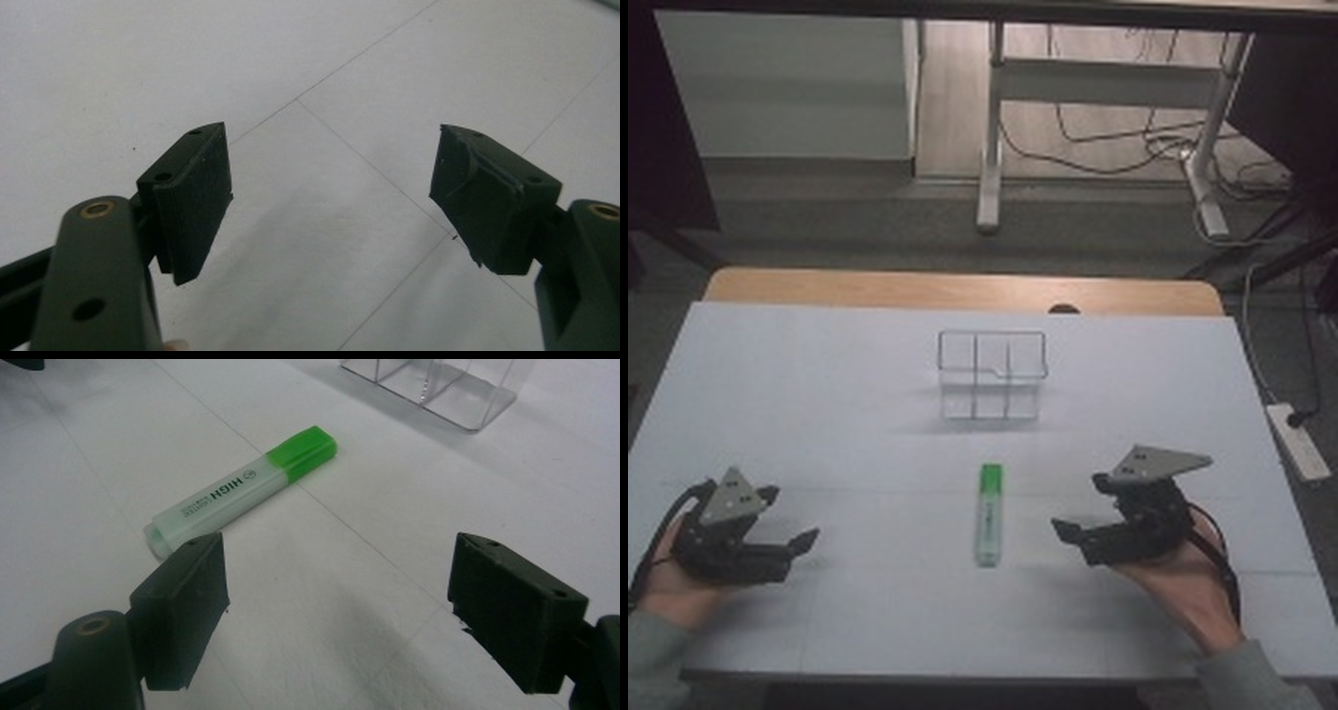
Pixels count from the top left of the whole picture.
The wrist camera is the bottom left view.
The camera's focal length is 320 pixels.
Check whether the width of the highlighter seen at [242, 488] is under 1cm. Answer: no
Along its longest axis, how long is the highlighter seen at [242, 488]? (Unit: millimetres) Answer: 121mm
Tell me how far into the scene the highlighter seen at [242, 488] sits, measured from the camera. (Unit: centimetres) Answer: 17.7cm
